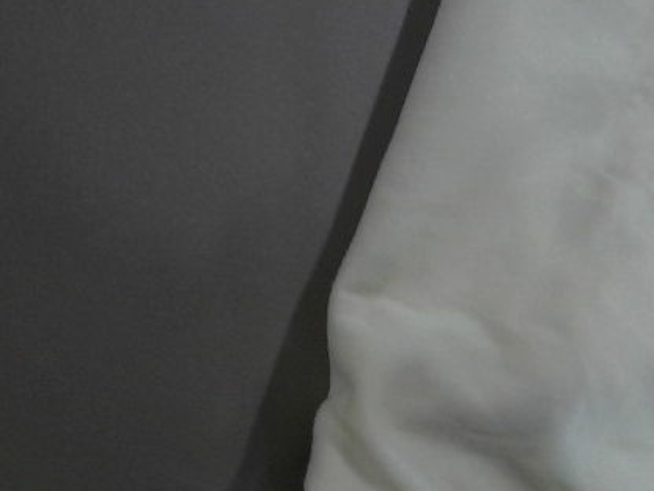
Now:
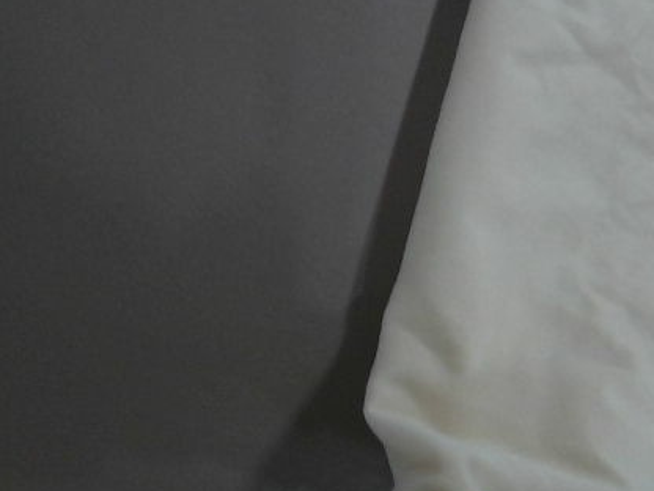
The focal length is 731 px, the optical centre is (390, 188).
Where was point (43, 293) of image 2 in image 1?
[31, 306]
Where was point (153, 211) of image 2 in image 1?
[156, 212]
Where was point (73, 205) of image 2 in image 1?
[65, 205]
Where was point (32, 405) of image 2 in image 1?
[18, 434]
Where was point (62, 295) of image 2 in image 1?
[53, 307]
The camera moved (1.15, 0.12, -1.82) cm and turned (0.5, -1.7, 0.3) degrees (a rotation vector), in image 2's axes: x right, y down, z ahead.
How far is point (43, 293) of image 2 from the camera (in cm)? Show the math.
In image 1: (31, 306)
Lens distortion: small
Corrected for the turn = (31, 306) rotated by (-0.5, 1.7, -0.3) degrees = (58, 313)
Disparity in y = 313 − 293 = 20 px
Pixels from centre = 313 − 188 = 125 px
Depth = (focal length × move down − pixels from centre × move ahead) ÷ disparity = (731 × 0.12 − 125 × (-1.82)) ÷ 20 = (87.72 − (-227.5)) ÷ 20 = 315.22 ÷ 20 = 15.8 cm
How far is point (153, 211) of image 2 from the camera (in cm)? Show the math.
In image 1: (156, 212)
Lens distortion: small
Corrected for the turn = (156, 212) rotated by (-0.5, 1.7, -0.3) degrees = (180, 219)
Disparity in x = 180 − 153 = 27 px
Pixels from centre = 180 − 390 = -210 px
Depth = (focal length × move right − pixels from centre × move ahead) ÷ disparity = (731 × 1.15 − (-210) × (-1.82)) ÷ 27 = (840.65 − 382.2) ÷ 27 = 458.45 ÷ 27 = 17.0 cm
